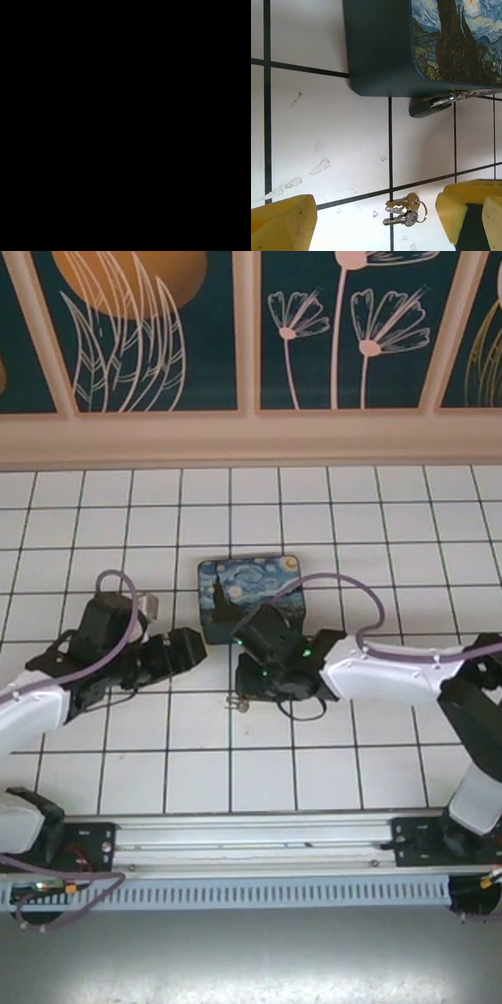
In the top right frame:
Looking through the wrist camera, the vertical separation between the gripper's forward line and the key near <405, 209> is 9.2 cm down.
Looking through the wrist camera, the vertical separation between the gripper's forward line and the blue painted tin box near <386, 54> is 5.4 cm up.
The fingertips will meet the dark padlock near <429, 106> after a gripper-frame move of 2.8 cm to the right, 0.3 cm up and 11.4 cm forward.
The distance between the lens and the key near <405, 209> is 21.0 cm.
